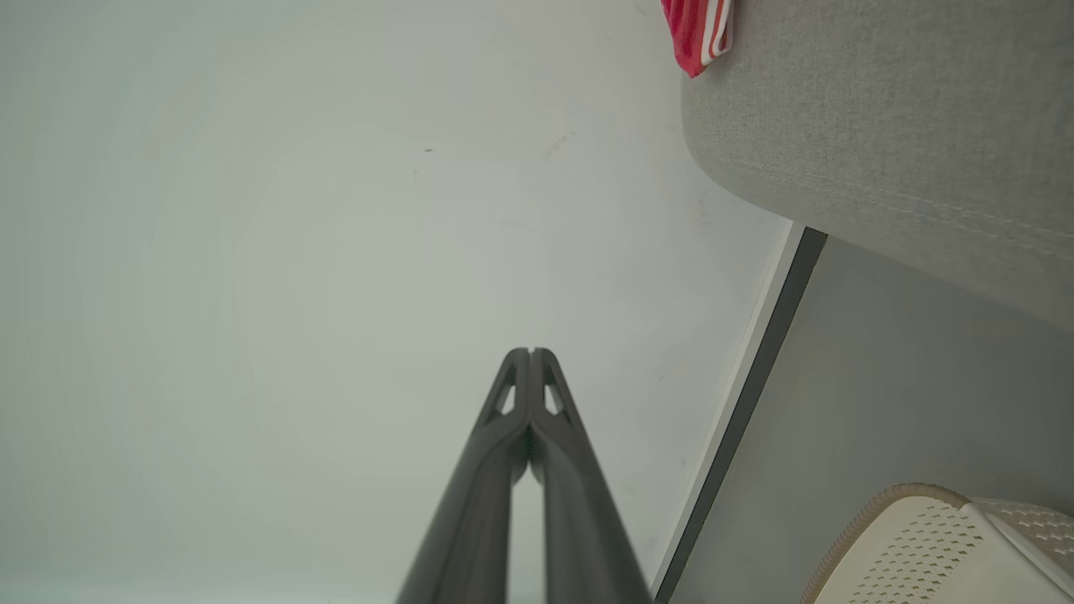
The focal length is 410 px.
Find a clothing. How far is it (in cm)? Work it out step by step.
Location: (699, 30)
Endpoints: (672, 39), (729, 39)
Size in pixels = 729 - 672 = 57 px
True size ≈ 3.7 cm
Distance = focal length · true size / size in pixels = 410 · 3.7 / 57 = 26.6 cm
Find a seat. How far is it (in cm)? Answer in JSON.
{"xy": [882, 125], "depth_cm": 17.3}
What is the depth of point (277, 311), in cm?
62.0
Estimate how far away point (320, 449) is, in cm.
74.9
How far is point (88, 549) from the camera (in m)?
0.84
